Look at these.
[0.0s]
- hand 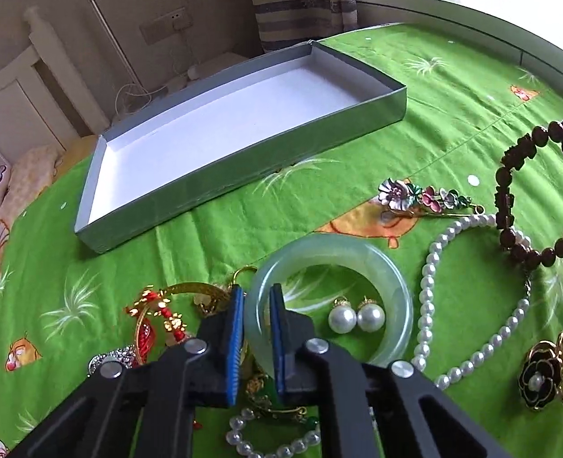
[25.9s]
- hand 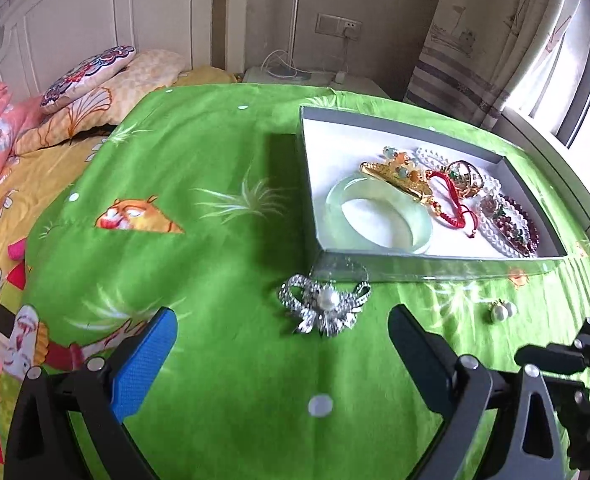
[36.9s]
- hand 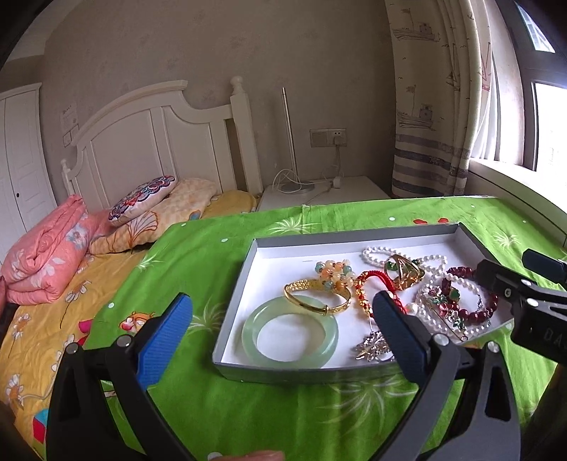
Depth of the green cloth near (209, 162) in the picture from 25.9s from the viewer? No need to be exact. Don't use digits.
Two hundred four millimetres
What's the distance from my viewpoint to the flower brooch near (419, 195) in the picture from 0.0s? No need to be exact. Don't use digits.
One hundred fifty millimetres
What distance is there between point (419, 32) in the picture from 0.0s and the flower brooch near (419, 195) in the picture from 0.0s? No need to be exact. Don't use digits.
Three hundred eighty-five millimetres
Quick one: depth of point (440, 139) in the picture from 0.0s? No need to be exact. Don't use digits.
One hundred seventy-seven millimetres
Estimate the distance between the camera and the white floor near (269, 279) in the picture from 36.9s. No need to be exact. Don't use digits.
Two hundred forty-three millimetres
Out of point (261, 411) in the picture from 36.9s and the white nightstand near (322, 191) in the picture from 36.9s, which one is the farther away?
The white nightstand near (322, 191) in the picture from 36.9s
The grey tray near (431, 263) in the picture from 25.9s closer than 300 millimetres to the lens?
Yes
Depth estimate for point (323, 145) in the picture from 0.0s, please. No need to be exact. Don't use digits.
One hundred ninety-four millimetres
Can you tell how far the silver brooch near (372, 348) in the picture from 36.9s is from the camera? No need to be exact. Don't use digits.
One hundred forty-four millimetres
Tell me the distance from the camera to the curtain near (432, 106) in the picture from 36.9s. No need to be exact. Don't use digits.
Five hundred thirty-nine millimetres
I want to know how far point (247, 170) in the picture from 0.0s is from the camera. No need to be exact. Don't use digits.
One hundred eighty-eight millimetres
